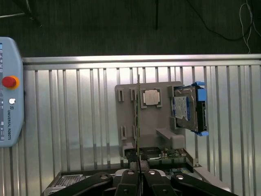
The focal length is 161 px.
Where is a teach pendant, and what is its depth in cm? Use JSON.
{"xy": [10, 92], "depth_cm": 42.6}
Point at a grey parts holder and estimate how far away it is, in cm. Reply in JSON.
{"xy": [127, 118], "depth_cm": 48.1}
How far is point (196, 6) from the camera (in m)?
1.435
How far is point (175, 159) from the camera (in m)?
0.500
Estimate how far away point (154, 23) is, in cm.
137.9
